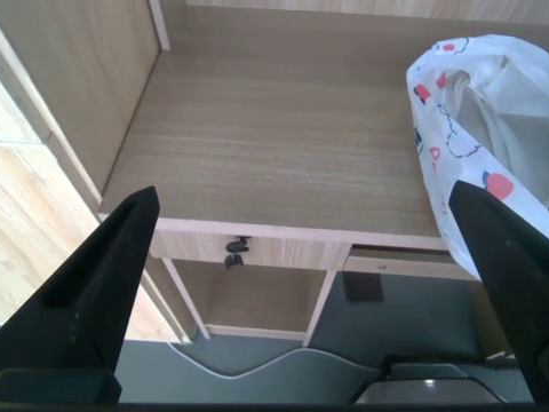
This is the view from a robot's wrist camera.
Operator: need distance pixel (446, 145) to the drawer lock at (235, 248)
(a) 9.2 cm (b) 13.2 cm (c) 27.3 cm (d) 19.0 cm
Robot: c
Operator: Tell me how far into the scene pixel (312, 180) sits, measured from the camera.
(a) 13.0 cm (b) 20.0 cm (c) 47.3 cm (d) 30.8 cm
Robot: c
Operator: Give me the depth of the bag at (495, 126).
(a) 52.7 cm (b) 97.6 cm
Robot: a
